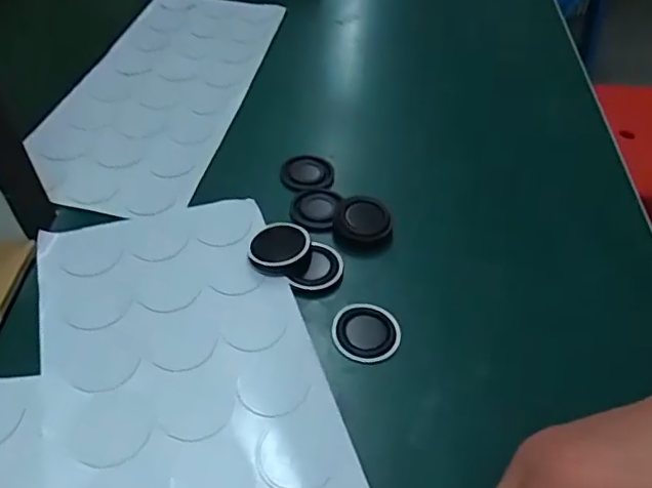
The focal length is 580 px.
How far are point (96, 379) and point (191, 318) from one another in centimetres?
6.0

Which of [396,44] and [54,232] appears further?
[396,44]

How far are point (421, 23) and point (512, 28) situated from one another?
0.368 feet

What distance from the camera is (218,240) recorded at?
37.8 cm

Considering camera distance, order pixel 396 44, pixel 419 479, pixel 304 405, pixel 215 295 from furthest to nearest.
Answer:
pixel 396 44 > pixel 215 295 > pixel 304 405 > pixel 419 479

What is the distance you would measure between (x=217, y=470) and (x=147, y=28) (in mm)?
451

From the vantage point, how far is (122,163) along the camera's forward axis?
42.7 centimetres

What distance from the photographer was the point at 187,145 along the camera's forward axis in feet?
1.448

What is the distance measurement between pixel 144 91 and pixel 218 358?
281 millimetres

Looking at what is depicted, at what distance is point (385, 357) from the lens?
32.1cm

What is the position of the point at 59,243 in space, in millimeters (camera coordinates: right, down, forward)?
(-168, 0, 365)

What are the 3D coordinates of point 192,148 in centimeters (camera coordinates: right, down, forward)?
(-10.1, -7.2, 43.7)

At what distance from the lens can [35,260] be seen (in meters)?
0.350

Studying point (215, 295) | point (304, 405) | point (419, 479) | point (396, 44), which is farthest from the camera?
point (396, 44)

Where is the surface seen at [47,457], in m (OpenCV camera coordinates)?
(-0.132, 0.101, 0.274)

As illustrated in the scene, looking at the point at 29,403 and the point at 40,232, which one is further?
the point at 40,232

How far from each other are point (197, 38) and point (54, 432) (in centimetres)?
40.4

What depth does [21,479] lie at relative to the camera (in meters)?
0.268

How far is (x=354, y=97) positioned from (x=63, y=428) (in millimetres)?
575

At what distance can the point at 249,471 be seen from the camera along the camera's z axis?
27.4 centimetres

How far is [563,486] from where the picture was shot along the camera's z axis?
0.197m

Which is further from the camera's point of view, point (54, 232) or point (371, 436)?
point (54, 232)

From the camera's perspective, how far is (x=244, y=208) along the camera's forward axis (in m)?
0.392
